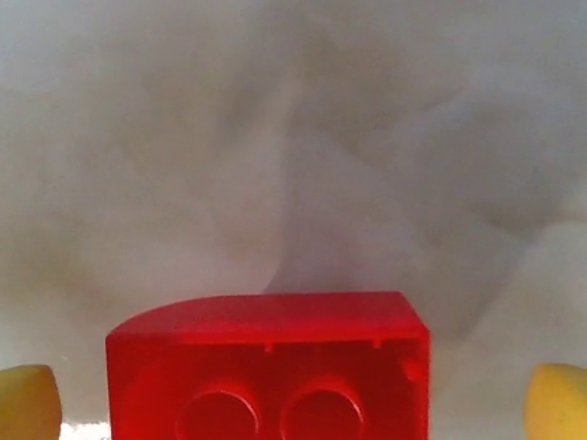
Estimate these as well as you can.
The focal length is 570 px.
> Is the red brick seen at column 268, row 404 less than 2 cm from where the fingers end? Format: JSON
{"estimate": true}
